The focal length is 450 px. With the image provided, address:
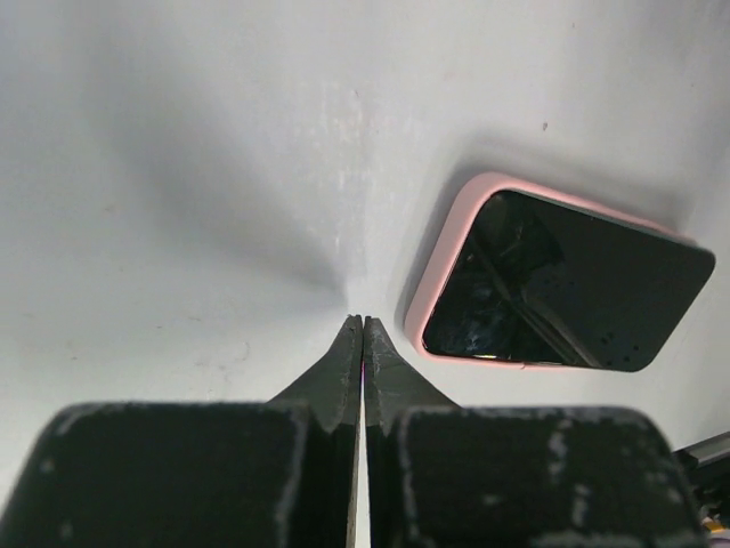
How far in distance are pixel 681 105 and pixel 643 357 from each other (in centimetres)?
12.4

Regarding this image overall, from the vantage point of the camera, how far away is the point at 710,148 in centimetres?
20.3

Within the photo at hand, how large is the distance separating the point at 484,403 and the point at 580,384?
0.213ft

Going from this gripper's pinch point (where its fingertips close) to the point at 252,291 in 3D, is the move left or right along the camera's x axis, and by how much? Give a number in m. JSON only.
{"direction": "left", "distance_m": 0.034}

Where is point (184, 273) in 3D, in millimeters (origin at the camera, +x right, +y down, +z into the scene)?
(-54, 1, 130)

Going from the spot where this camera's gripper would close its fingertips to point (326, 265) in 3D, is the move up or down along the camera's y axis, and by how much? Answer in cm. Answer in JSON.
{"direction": "up", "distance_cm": 1.9}

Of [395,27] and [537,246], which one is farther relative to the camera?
[537,246]

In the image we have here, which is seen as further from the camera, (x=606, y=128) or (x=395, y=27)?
(x=606, y=128)

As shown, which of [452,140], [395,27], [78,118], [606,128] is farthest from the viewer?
[606,128]

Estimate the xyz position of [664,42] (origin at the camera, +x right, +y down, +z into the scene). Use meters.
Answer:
(0.112, -0.084, 0.166)

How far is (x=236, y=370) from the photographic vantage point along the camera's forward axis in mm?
151

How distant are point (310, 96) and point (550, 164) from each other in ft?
0.32

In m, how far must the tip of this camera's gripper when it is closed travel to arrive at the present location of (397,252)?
0.03

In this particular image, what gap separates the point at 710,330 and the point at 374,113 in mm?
272

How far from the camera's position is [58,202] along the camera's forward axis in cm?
11.1

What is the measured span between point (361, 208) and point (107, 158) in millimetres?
72

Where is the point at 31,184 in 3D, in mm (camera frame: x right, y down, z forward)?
(-81, -20, 107)

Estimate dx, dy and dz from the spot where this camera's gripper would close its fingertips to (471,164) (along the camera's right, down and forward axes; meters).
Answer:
(0.038, -0.054, 0.005)

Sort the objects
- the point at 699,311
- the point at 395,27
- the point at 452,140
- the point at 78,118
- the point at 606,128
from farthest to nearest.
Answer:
1. the point at 699,311
2. the point at 606,128
3. the point at 452,140
4. the point at 395,27
5. the point at 78,118

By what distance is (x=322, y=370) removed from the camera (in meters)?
0.10

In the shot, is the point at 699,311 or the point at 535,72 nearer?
the point at 535,72

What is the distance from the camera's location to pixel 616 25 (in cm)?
15.4

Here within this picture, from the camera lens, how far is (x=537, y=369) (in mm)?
220

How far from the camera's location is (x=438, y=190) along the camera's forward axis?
153 mm

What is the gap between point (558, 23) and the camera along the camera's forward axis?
14.5 centimetres

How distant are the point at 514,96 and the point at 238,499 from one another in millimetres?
152

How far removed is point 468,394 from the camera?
20.6 centimetres
